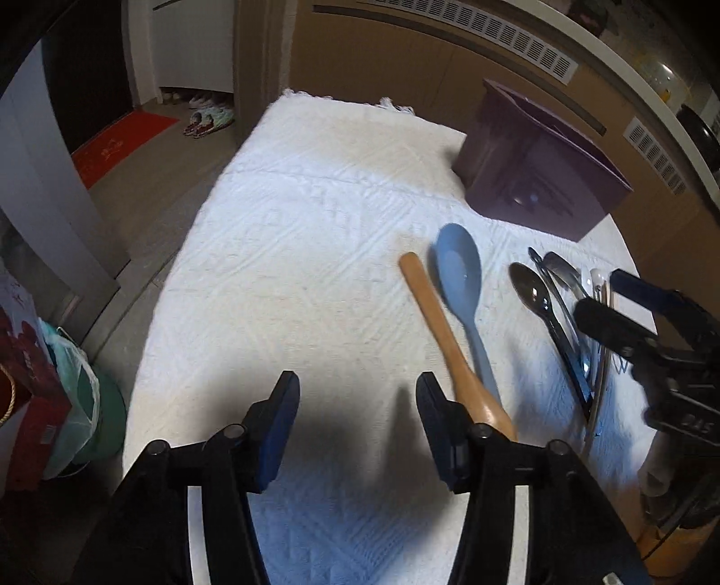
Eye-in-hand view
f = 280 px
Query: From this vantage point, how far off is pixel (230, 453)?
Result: Close to 66 millimetres.
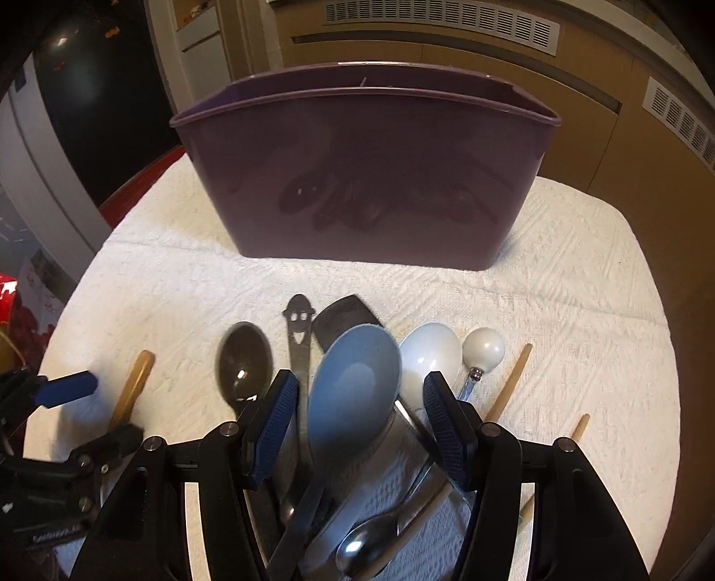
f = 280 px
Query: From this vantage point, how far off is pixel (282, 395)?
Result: Close to 98 millimetres.
